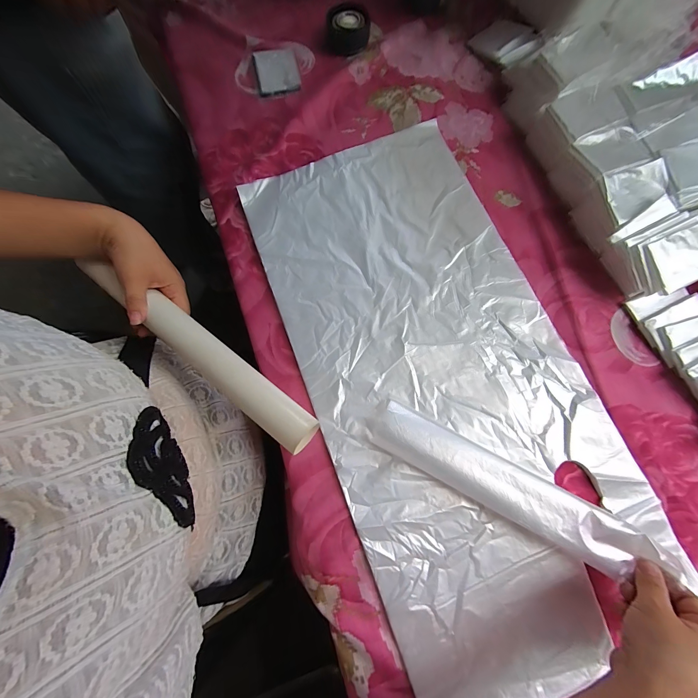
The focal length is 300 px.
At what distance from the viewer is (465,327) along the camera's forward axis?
1.190 feet

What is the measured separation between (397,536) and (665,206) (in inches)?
19.11

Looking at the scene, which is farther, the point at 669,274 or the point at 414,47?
the point at 414,47

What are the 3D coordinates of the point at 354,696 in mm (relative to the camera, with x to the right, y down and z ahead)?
(5, 325, 279)

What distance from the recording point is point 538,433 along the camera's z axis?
0.330 metres

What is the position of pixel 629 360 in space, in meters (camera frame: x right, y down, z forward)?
(0.334, 0.014, 0.355)

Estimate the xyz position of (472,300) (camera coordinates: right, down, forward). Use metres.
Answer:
(0.154, -0.060, 0.371)

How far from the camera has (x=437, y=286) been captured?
37.6cm

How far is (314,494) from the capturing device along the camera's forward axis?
1.061 ft

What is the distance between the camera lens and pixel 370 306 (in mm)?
370

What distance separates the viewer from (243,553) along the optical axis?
1.138ft

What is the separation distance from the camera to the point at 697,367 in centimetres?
33.2

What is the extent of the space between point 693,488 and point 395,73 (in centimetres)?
66.1

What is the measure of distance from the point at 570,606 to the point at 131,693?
36.4cm

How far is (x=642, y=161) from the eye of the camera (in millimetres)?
363

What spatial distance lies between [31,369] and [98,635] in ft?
0.517

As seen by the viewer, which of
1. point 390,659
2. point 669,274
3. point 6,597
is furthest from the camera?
point 669,274

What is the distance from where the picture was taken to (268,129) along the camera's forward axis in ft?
1.445

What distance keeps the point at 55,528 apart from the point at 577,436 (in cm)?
44.3

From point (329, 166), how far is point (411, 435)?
368 mm

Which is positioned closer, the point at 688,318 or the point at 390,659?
the point at 390,659

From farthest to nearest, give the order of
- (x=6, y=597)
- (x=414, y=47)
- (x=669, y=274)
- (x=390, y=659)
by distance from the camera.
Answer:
(x=414, y=47) → (x=669, y=274) → (x=390, y=659) → (x=6, y=597)

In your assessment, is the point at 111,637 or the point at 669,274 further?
the point at 669,274
